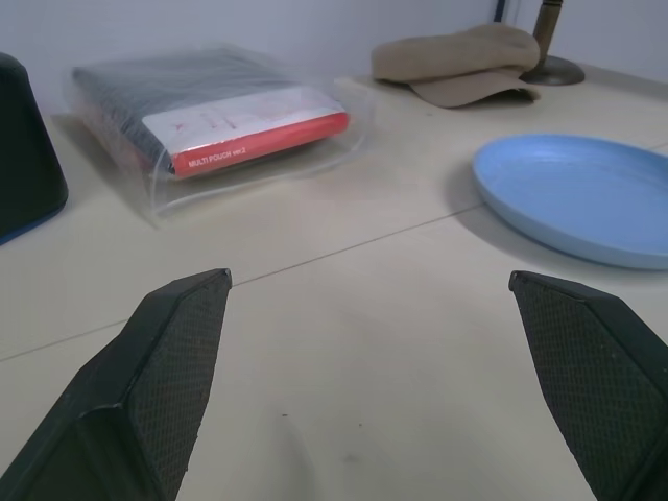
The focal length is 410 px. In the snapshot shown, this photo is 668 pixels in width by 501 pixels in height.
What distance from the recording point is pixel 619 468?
2.53 inches

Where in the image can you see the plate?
[586,193]

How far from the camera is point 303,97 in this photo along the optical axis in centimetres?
37.2

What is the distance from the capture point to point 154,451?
0.061 meters

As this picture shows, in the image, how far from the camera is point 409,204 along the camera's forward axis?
1.072ft

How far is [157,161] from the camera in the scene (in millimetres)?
302

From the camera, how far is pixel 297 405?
17.9 centimetres

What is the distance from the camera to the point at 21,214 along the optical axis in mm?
297

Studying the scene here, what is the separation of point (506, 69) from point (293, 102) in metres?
0.326

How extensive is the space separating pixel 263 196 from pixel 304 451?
22.0 cm

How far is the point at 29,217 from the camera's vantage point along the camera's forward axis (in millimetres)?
303

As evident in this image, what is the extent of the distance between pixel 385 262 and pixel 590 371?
0.636 feet

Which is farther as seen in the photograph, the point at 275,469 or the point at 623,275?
the point at 623,275

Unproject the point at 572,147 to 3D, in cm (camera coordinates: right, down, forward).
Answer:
(22.3, -9.7, 38.2)

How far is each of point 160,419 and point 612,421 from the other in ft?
0.238

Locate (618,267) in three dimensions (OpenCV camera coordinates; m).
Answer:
(0.181, 0.011, 0.260)

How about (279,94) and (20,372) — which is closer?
(20,372)

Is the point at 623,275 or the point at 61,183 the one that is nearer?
the point at 623,275
